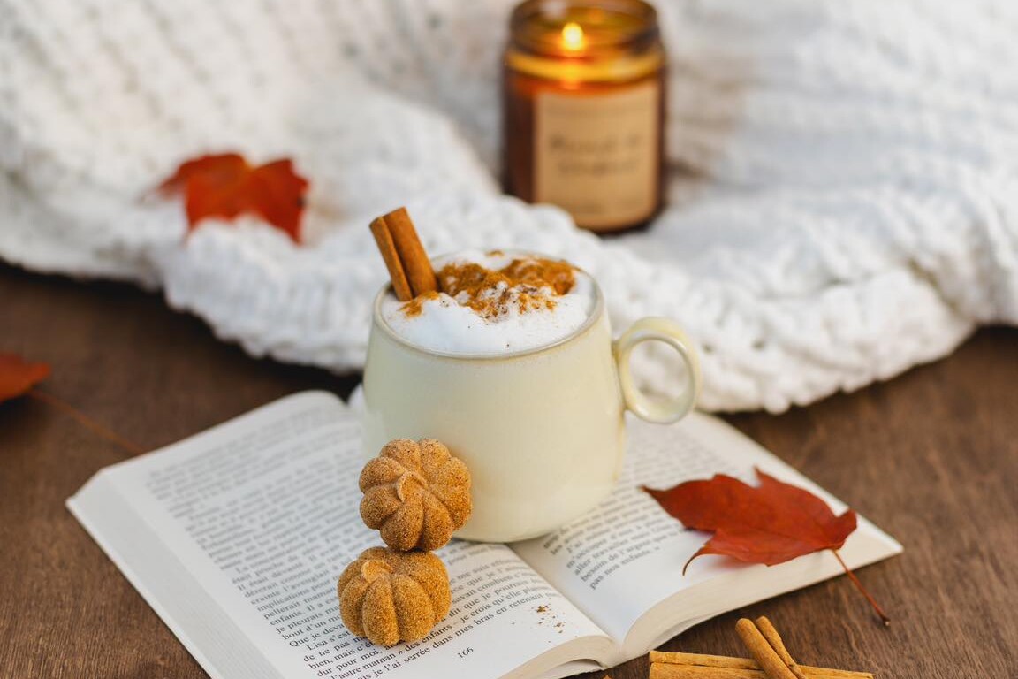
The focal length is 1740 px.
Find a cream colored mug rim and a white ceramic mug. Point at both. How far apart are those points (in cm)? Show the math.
Cream colored mug rim: at (491, 356), depth: about 61.5 cm
White ceramic mug: at (522, 416), depth: about 62.5 cm
Gap across the image: about 2.4 cm
Depth gap = 62.5 - 61.5 = 1.0 cm
Straight-line distance = sqrt(gap across the image^2 + depth gap^2) = sqrt(2.4^2 + 1.0^2) = 2.6 cm
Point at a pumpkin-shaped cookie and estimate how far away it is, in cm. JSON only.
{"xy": [415, 494], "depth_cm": 60.5}
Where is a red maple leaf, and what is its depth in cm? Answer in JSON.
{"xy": [759, 520], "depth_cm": 65.6}
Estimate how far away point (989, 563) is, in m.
0.661
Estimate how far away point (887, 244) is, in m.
0.766
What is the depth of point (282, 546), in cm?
65.8
